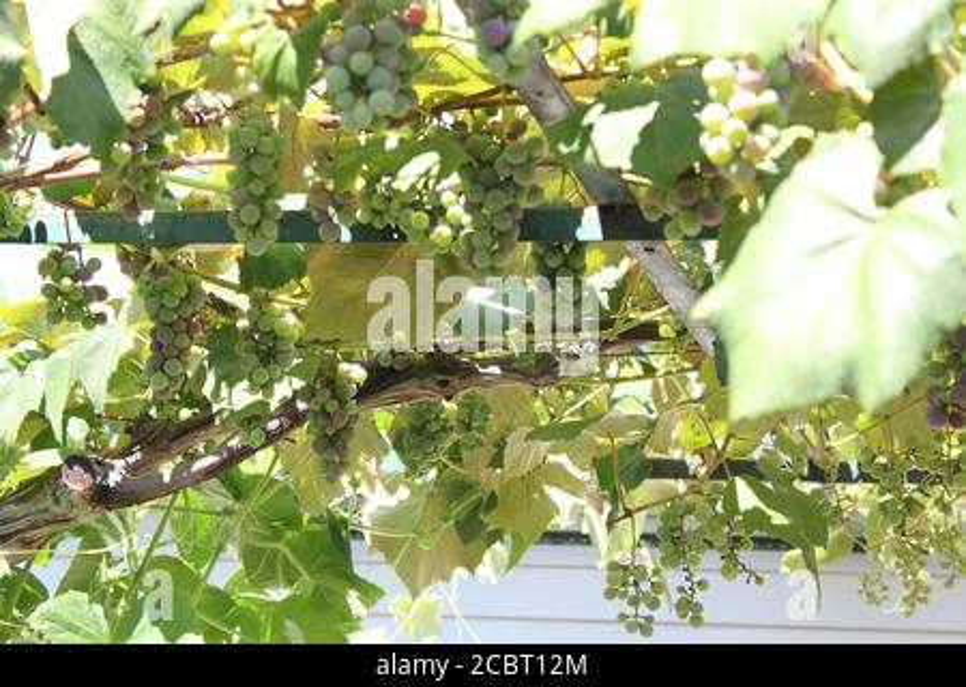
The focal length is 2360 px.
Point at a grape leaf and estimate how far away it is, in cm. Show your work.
Pixel: (355, 284)
Edge pixels: (308, 308), (456, 260)
Size in pixels = √((456 − 308)² + (308 − 260)²) = 156 px
Physical size ≈ 14.0 cm
Depth = focal length × physical size ÷ size in pixels = 2360 × 14.0 ÷ 156 = 211.8 cm
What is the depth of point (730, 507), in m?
2.472
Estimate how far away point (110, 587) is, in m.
2.776
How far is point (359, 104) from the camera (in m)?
1.635
